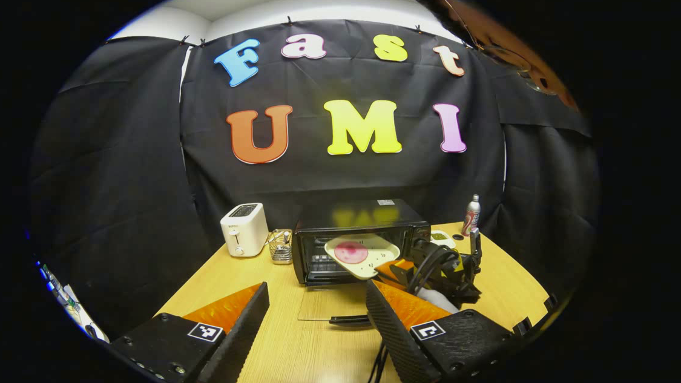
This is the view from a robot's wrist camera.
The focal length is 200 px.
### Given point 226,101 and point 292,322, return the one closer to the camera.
point 292,322

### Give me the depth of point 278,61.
about 683 mm

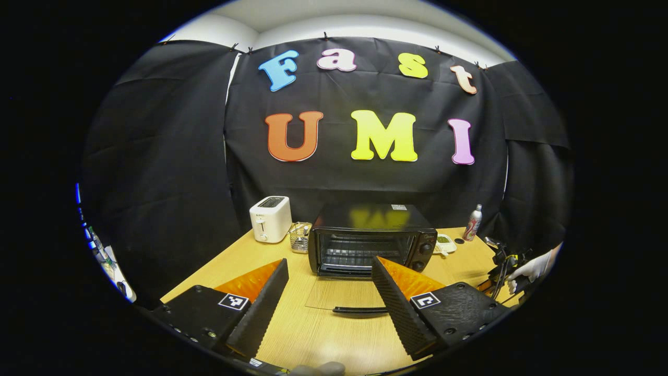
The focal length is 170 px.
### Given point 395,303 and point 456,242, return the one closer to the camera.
point 395,303

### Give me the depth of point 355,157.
about 740 mm

